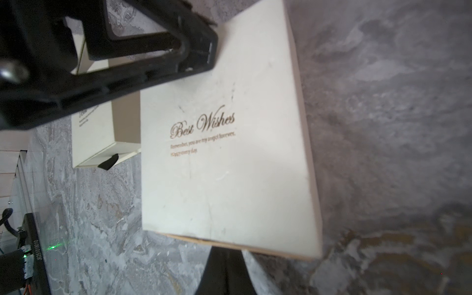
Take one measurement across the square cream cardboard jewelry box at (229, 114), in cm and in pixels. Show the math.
True span ≈ 9.8 cm
Edge pixels: (227, 22), (232, 248)
Span in pixels = √((232 - 227)² + (248 - 22)²) = 226 px
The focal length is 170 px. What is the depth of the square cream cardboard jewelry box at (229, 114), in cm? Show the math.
Depth = focal length · true span / span in pixels = 170 · 9.8 / 226 = 7.4 cm
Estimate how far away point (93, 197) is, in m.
0.211
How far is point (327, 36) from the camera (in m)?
0.086
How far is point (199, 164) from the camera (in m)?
0.085
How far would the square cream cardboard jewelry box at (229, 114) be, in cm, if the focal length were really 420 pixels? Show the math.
Depth = focal length · true span / span in pixels = 420 · 9.8 / 226 = 18.2 cm
